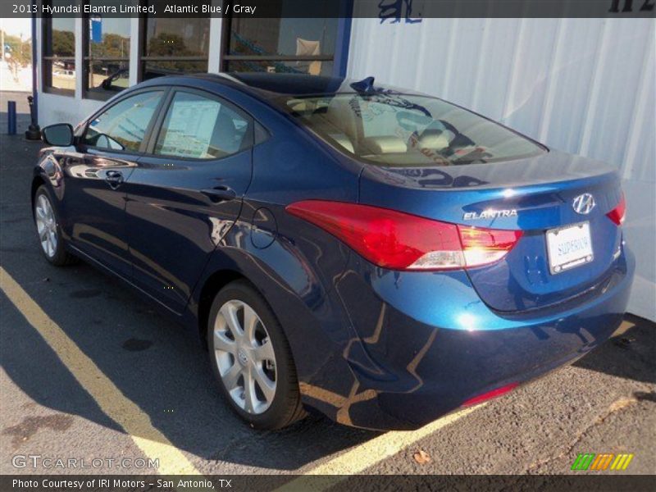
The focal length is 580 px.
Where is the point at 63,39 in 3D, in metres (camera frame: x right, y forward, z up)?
(-6.18, 13.61, 4.82)

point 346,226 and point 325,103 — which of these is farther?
point 325,103

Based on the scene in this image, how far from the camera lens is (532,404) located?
303 cm

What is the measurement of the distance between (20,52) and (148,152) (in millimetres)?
69344

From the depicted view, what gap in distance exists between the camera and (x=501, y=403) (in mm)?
3027

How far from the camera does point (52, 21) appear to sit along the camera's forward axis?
14.1m

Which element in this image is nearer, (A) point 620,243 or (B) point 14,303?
(A) point 620,243

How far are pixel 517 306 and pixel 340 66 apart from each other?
4.81m

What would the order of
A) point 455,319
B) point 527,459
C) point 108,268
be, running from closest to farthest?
point 455,319, point 527,459, point 108,268

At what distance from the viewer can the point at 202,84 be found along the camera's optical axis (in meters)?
3.11

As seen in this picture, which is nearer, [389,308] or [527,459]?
[389,308]

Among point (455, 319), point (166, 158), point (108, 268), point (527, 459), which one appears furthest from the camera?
point (108, 268)

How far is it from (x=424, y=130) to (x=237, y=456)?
1.74 meters

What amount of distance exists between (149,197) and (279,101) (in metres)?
0.97

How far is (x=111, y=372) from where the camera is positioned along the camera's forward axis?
323 centimetres

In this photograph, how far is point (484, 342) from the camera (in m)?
2.04

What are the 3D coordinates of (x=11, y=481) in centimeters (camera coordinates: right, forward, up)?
(-128, 236, -95)

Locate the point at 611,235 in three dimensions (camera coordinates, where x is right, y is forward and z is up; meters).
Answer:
(1.26, 2.58, 0.05)

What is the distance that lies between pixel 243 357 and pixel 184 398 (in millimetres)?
555

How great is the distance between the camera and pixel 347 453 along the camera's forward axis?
261 cm

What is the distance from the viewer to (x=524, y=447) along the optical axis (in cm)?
269

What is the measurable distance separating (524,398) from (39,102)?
14.3 meters

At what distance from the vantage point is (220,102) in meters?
2.95
